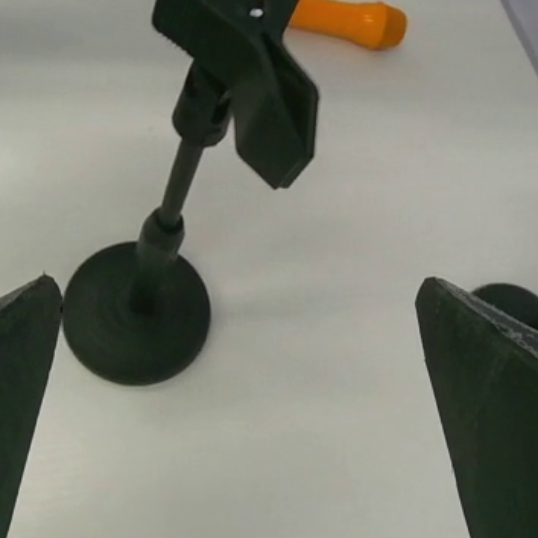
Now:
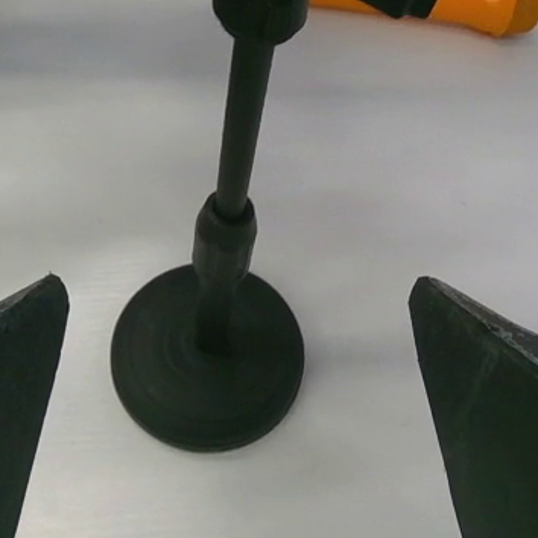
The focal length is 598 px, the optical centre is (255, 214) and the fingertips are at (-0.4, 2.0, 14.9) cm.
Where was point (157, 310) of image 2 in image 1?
[98, 281]
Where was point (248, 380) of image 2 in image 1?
[168, 331]
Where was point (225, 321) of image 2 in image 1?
[154, 291]
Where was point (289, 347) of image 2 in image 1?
[199, 304]
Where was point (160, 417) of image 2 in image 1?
[101, 360]
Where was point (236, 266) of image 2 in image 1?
[168, 258]
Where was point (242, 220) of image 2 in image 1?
[176, 229]
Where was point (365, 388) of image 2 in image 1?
[257, 334]
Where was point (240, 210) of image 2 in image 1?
[176, 222]
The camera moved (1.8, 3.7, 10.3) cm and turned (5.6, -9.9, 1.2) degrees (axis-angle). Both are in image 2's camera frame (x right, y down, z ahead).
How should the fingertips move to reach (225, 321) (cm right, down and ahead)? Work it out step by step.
Match in image 1: (154, 291)
Lens distortion: small
Corrected for the turn = (154, 291) rotated by (-5.6, 9.9, -1.2) degrees = (260, 351)
Disparity in x = 260 - 225 = 35 px
Pixels from centre = 260 - 255 = 5 px
Depth = (focal length · move right - pixels from centre · move ahead) / disparity = (598 · 1.8 - 5 · 10.3) / 35 = (1076.4 - 51.5) / 35 = 1024.9 / 35 = 29.3 cm
Right of the camera = (x - centre x) · depth / focal length = (225 - 255) · 29.3 / 598 = -1.5 cm
Down from the camera = (y - centre y) · depth / focal length = (321 - 214) · 29.3 / 598 = 5.2 cm
Offset = (right, down, depth) - fingertips = (-1.5, 5.2, 29.3) - (-0.4, 2.0, 14.9) = (-1.1, 3.2, 14.4) cm
Between the fingers? no
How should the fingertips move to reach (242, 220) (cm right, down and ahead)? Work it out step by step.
Match in image 1: (176, 229)
Lens distortion: small
Corrected for the turn = (176, 229) rotated by (-5.6, 9.9, -1.2) degrees = (281, 288)
Disparity in y = 288 - 220 = 68 px
Pixels from centre = 288 - 214 = 74 px
Depth = (focal length · move down - pixels from centre · move ahead) / disparity = (598 · 3.7 - 74 · 10.3) / 68 = (2212.6 - 762.2) / 68 = 1450.4 / 68 = 21.3 cm
Right of the camera = (x - centre x) · depth / focal length = (242 - 255) · 21.3 / 598 = -0.5 cm
Down from the camera = (y - centre y) · depth / focal length = (220 - 214) · 21.3 / 598 = 0.2 cm
Offset = (right, down, depth) - fingertips = (-0.5, 0.2, 21.3) - (-0.4, 2.0, 14.9) = (-0.1, -1.8, 6.4) cm
Between the fingers? no
